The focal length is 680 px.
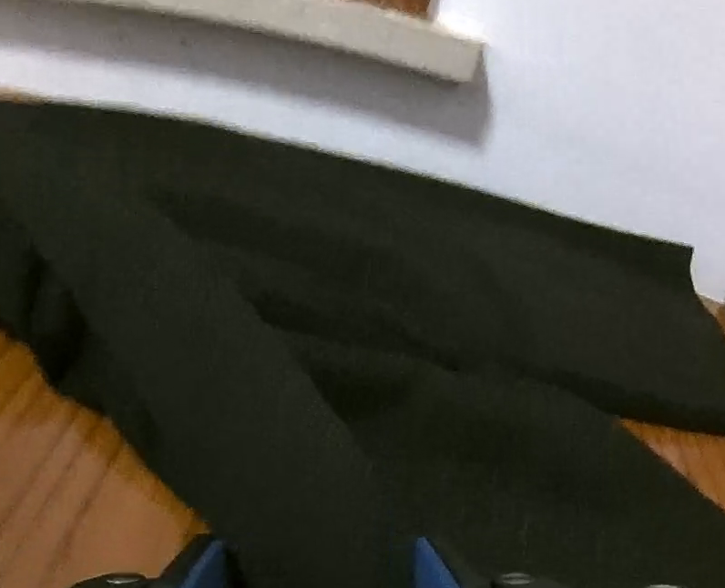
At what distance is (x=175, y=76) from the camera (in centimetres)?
45.9

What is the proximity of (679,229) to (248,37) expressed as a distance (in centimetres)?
32.8

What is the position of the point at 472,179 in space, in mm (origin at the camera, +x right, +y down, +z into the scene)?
(76, -80, 463)

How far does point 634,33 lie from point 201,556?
1.378 ft

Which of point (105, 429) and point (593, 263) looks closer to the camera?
point (105, 429)

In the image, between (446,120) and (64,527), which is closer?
(64,527)

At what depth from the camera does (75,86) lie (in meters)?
0.470

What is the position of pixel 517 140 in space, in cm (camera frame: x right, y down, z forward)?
(10.5, -10.5, 44.7)

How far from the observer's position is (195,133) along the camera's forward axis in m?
0.416

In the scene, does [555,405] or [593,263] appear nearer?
[555,405]

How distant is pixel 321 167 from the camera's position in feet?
1.364

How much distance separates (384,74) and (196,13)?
5.08 inches

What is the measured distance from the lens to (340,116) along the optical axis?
458 millimetres

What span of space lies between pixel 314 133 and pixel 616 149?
20.7 cm

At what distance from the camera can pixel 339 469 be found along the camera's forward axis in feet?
0.493

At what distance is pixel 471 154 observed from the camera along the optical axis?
45.6cm

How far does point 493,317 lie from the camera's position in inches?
12.56
